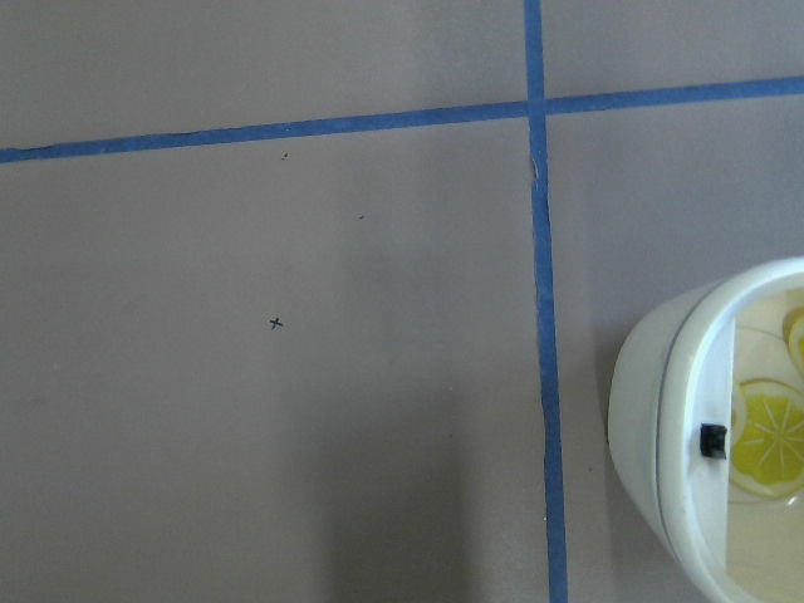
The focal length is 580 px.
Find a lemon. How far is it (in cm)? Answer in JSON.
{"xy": [769, 446], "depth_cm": 31.2}
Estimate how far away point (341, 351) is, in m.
0.361
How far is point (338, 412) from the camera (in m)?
0.358
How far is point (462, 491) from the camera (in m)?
0.344
